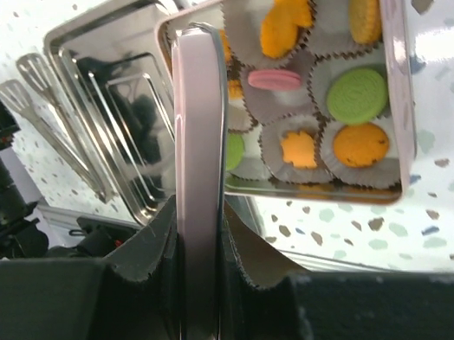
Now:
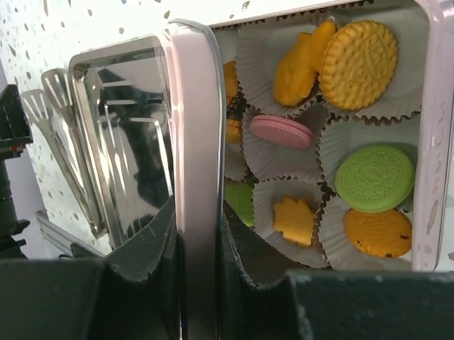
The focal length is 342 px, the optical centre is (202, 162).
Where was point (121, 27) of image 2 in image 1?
[74, 3]
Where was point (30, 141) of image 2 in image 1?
[18, 129]
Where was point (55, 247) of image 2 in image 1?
[62, 228]
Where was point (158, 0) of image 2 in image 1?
out of view
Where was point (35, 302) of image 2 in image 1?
on the gripper
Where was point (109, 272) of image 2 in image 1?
on the gripper
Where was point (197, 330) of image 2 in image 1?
moved
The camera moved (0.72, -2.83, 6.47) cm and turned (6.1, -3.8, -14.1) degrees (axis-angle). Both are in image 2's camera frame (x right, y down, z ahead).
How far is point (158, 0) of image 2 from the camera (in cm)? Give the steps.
In image 1: out of view, so can't triangulate
Estimated depth ≈ 32.0 cm
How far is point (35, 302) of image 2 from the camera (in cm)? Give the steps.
In image 1: it moves with the camera, so can't triangulate
Estimated depth ≈ 3.2 cm
